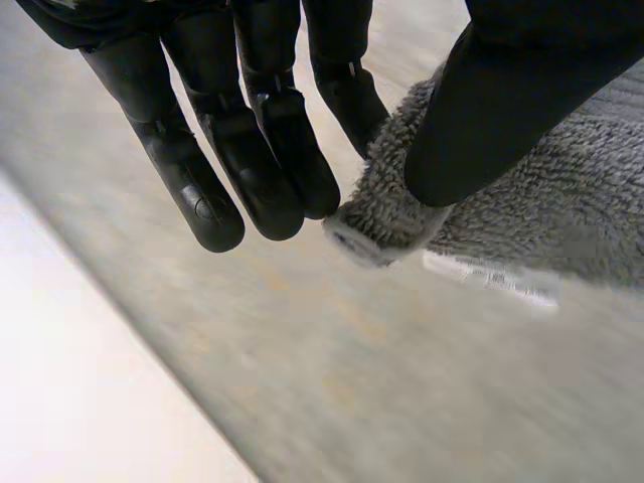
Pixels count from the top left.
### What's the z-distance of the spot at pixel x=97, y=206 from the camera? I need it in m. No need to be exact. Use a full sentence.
In camera coordinates, the spot at pixel x=97, y=206 has a depth of 0.72 meters.

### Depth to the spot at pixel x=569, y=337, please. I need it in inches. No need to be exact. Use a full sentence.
The z-distance from the camera to the spot at pixel x=569, y=337 is 18 inches.

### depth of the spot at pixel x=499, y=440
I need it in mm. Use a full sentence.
The distance between the lens and the spot at pixel x=499, y=440 is 469 millimeters.

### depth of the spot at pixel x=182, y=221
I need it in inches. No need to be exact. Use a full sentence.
The depth of the spot at pixel x=182, y=221 is 26 inches.

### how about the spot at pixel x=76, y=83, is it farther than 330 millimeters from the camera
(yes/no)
Yes

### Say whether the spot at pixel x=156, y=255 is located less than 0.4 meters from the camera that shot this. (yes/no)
No

